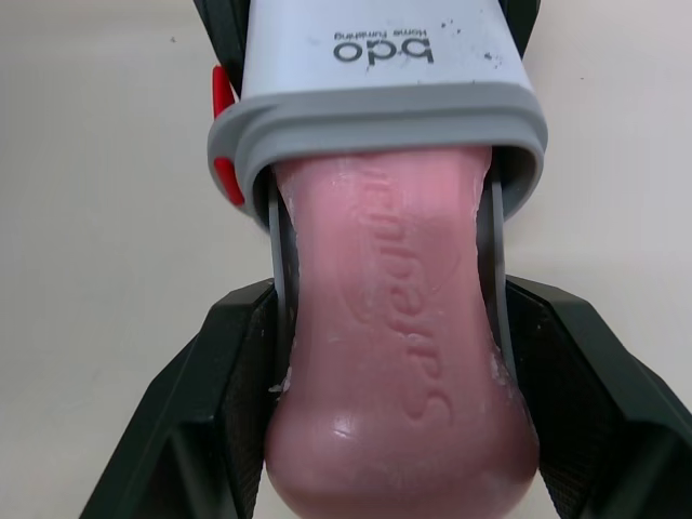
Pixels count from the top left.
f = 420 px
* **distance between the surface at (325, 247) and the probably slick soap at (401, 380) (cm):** 2.7
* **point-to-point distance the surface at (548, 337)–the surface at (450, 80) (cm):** 5.0
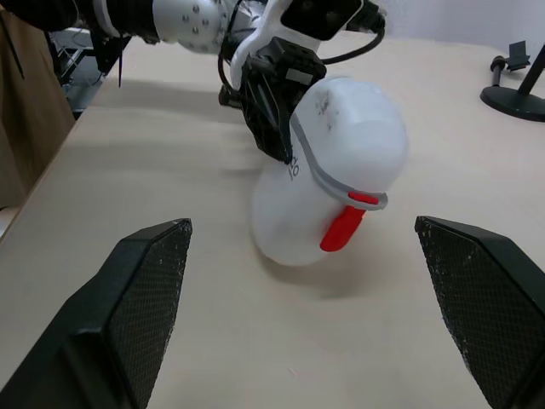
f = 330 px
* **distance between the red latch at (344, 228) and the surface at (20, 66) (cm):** 74.5
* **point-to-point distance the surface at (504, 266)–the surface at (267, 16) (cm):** 21.4
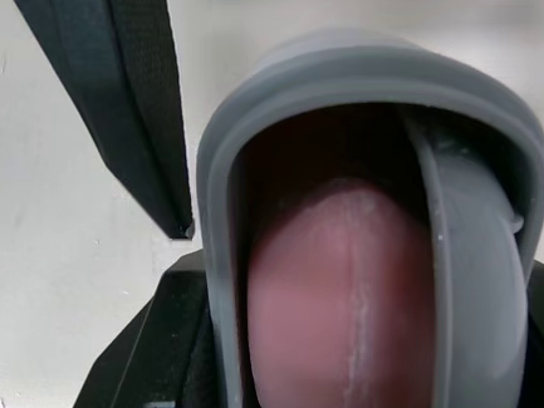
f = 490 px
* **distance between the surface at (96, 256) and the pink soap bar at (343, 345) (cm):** 10.5
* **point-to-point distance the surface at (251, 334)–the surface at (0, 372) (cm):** 11.5
